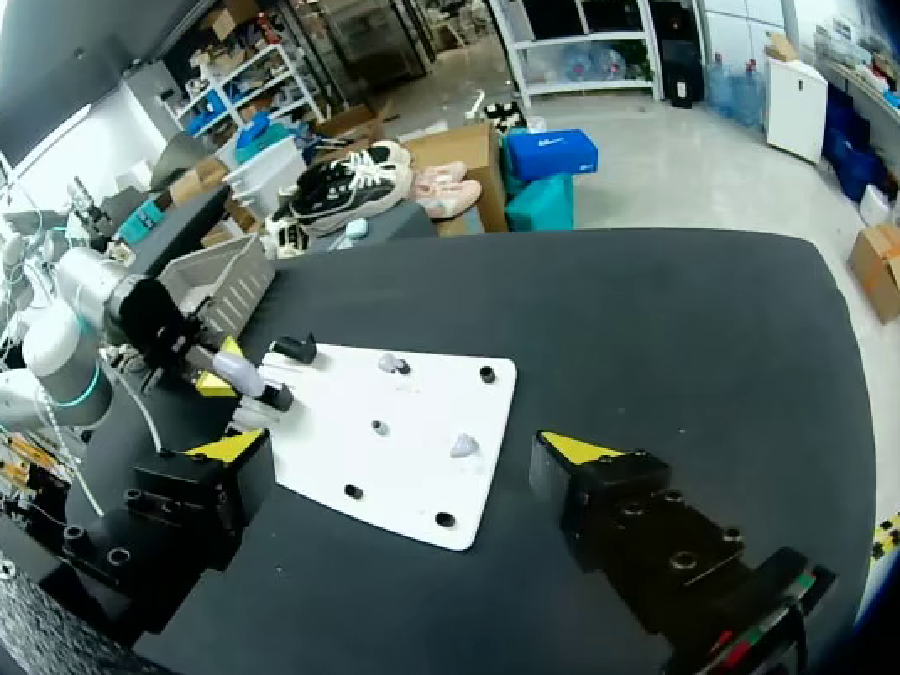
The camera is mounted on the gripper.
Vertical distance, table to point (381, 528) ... 0.0 centimetres.
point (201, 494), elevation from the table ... 21.5 centimetres.
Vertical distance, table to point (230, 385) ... 7.6 centimetres.
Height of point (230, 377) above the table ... 8.4 centimetres.
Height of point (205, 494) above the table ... 21.5 centimetres.
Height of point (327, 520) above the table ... 0.0 centimetres.
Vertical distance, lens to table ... 26.3 centimetres.
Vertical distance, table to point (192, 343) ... 10.0 centimetres.
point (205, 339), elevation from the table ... 9.9 centimetres.
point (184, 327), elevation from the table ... 11.6 centimetres.
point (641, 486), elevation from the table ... 18.1 centimetres.
